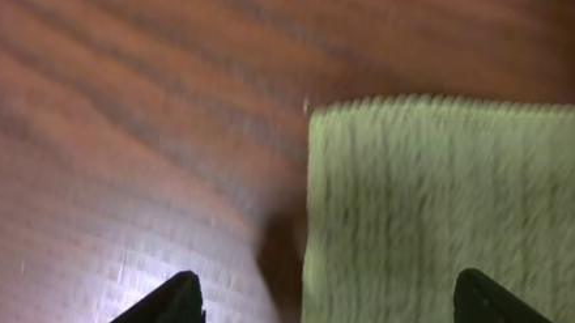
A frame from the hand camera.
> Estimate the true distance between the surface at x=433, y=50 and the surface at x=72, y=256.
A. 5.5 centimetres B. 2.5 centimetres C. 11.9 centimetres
C. 11.9 centimetres
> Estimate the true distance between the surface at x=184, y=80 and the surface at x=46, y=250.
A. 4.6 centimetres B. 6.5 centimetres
B. 6.5 centimetres
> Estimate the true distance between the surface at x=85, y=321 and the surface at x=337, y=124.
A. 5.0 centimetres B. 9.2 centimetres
B. 9.2 centimetres
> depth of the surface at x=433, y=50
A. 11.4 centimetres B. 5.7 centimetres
A. 11.4 centimetres
